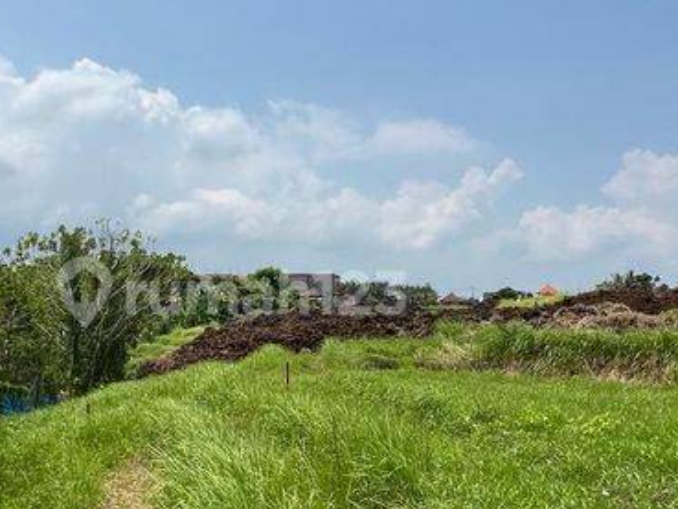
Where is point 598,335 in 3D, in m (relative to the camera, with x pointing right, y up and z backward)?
(3.83, -1.23, -12.28)

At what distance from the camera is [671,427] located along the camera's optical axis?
23.0 ft

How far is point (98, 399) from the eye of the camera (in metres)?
12.0

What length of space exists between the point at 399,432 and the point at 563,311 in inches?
425

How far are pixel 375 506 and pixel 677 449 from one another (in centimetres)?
238

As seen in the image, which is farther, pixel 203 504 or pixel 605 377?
pixel 605 377

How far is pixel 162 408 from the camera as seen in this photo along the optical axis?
948cm

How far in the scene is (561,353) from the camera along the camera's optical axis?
12.5 meters

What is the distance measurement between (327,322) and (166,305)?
19.4 feet

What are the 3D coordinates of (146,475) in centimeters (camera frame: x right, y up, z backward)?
(-190, -218, -742)

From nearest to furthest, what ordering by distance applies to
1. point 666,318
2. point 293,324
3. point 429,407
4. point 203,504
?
point 203,504
point 429,407
point 666,318
point 293,324

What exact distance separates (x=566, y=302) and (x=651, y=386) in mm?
7297

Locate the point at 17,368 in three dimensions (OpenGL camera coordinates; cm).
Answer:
(-677, -240, -1561)

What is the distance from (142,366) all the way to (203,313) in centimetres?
1266

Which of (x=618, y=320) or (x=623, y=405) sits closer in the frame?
(x=623, y=405)

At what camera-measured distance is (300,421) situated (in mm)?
7435

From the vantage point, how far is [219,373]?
12.5m

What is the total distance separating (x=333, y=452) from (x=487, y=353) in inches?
303

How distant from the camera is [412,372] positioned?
12451 mm

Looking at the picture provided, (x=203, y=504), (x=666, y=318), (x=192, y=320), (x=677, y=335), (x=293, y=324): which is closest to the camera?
(x=203, y=504)

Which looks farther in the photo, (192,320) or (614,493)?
(192,320)

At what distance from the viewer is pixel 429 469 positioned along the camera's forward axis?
581cm

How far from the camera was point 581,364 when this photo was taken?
12195mm
